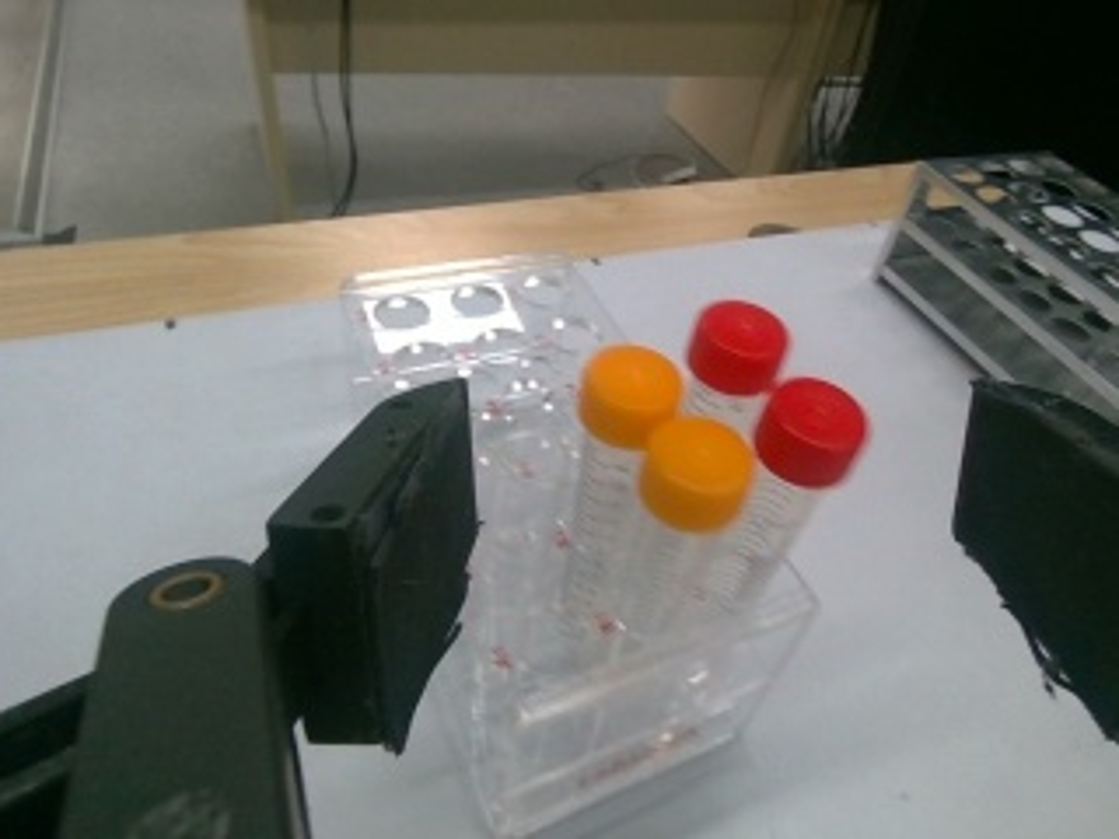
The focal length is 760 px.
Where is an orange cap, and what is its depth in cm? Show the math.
Pixel: (697, 459)
Edges: (695, 417), (695, 529)
Size in the image = 529 − 417 = 112 px
True size ≈ 2.1 cm
Depth = focal length × true size ÷ size in the image = 760 × 2.1 ÷ 112 = 14.2 cm
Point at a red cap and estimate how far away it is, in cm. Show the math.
Pixel: (813, 424)
Edges: (786, 481), (833, 387)
Size in the image = √((833 − 786)² + (481 − 387)²) = 105 px
True size ≈ 2.1 cm
Depth = focal length × true size ÷ size in the image = 760 × 2.1 ÷ 105 = 15.2 cm
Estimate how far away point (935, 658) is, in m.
0.26
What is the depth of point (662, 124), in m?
2.26
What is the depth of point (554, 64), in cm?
148.6
